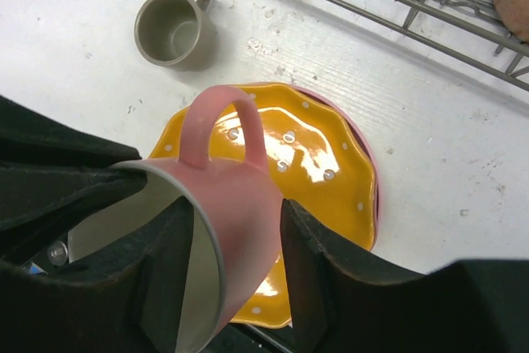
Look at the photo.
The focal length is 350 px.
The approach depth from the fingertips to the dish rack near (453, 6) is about 19.9 centimeters.
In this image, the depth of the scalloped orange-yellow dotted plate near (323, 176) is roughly 28.0 centimeters.
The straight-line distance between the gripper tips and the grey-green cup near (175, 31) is 25.8 centimeters.
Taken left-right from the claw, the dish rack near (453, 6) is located 17.9 centimeters to the right.
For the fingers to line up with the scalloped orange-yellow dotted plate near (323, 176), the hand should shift 6.9 centimeters to the right.
